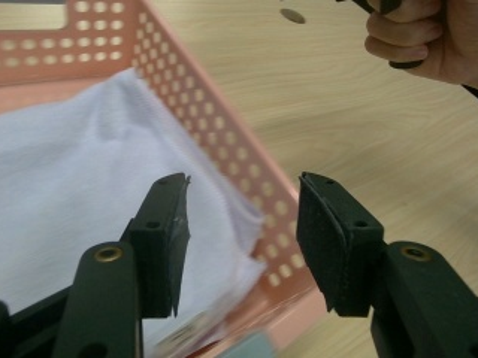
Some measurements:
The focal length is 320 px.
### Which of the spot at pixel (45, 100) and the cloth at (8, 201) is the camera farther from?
spot at pixel (45, 100)

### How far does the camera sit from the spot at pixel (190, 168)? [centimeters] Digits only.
23.2

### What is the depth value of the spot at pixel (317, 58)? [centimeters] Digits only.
50.2

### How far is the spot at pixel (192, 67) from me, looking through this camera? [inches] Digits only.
9.6

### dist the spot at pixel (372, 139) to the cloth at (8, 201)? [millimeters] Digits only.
389

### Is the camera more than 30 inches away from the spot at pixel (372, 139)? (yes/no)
no

